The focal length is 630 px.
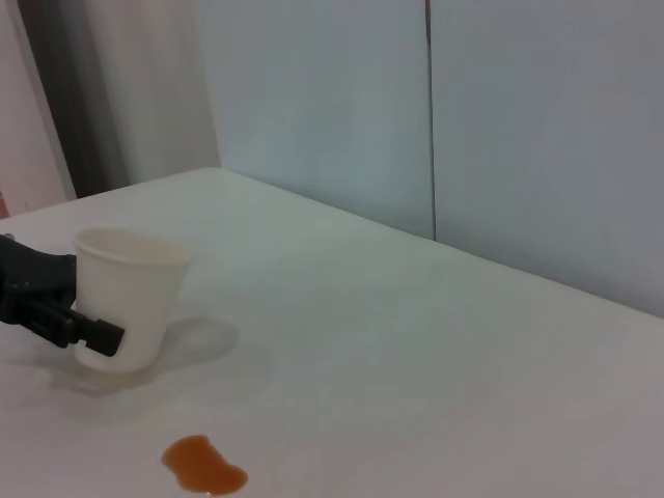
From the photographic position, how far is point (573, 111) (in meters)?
0.45

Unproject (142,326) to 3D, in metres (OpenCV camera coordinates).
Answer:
(-0.127, 0.049, 0.408)

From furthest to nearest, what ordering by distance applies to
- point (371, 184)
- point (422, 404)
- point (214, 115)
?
point (214, 115) > point (371, 184) > point (422, 404)

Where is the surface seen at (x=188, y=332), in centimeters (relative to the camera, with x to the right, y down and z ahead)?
(-11.5, 6.2, 48.1)

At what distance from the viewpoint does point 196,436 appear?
14.53 inches

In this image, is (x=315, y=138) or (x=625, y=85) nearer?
(x=625, y=85)

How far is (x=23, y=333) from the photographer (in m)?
0.50

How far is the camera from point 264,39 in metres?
0.72

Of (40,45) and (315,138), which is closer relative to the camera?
(315,138)

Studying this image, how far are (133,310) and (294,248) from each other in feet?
0.77

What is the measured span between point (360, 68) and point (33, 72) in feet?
4.47

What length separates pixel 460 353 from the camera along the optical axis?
1.386ft

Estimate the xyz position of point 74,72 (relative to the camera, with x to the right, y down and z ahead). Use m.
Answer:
(-0.676, -0.457, 1.621)

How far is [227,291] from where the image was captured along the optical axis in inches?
21.30

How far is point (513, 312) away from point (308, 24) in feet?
1.21

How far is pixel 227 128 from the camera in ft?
2.79

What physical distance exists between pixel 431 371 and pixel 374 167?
0.28 metres

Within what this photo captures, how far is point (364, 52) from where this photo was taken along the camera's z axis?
0.59 m

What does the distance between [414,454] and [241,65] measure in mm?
571

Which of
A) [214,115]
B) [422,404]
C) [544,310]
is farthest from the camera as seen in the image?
[214,115]

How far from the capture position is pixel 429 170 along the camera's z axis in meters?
0.58

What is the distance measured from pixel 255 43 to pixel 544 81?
38.8 centimetres

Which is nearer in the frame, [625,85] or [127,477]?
[127,477]
